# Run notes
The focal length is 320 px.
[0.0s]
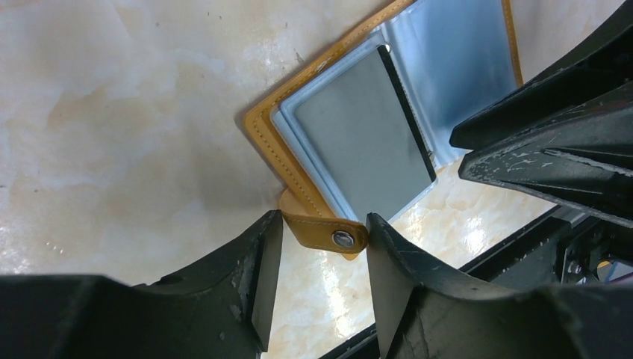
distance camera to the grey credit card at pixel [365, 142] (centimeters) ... 15.9
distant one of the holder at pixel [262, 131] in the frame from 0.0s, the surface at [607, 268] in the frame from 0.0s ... surface at [607, 268] in the frame from 0.0s
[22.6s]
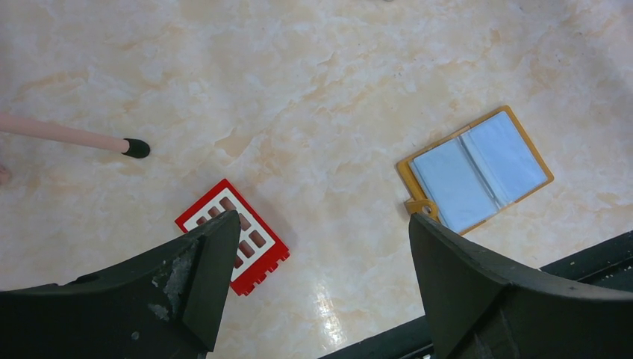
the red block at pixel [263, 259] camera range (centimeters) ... 30.9
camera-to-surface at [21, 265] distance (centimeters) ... 32.1
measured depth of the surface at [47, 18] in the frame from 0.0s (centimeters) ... 10.0
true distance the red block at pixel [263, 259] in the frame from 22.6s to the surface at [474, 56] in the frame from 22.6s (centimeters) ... 34.7
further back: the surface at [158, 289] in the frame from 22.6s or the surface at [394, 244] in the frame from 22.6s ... surface at [394, 244] in the frame from 22.6s
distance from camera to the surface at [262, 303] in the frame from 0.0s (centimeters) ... 10.4
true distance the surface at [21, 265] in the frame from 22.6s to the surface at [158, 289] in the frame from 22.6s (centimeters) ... 36.2
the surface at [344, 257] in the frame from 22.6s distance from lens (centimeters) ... 34.5
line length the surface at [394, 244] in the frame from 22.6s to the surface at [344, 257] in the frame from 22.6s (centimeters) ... 5.7
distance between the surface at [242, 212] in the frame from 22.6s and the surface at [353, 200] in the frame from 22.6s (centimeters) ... 12.0
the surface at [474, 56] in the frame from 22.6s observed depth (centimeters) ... 39.8
